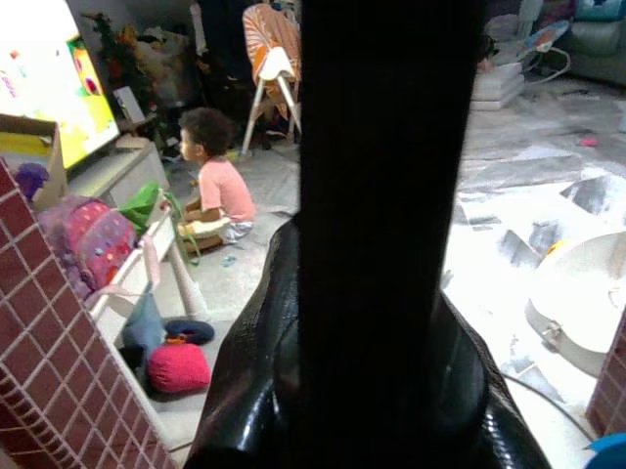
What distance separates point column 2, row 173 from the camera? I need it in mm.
Maybe 491 millimetres.
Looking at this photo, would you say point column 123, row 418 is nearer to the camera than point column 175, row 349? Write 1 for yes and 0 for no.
1
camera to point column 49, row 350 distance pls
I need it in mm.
About 533 millimetres.
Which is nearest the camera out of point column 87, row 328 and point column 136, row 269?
Looks like point column 87, row 328.
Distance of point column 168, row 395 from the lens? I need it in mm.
Somewhere near 964 millimetres.
